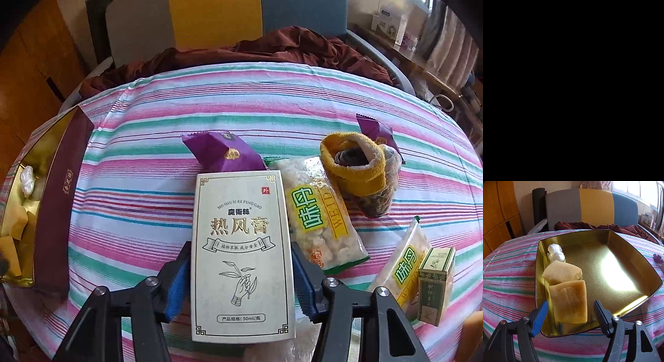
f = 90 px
A string stretched from pixel x=549, y=212 to pixel x=622, y=294 would measure 0.995 metres.
As for pixel x=549, y=212 and pixel x=514, y=312, the farther away is pixel x=549, y=212.
Along the camera's viewing axis, pixel x=617, y=218 is 0.746 metres out.
From the lens, pixel x=531, y=295 is about 0.183 metres away.
Pixel x=553, y=301 lies at a distance from pixel x=531, y=295 of about 0.089 metres.
The distance from the camera to pixel x=622, y=294 comes out to 0.169 metres.
The camera is separated from pixel x=538, y=208 by 0.754 metres.
The z-distance from the camera to pixel x=553, y=301 is 0.129 metres.
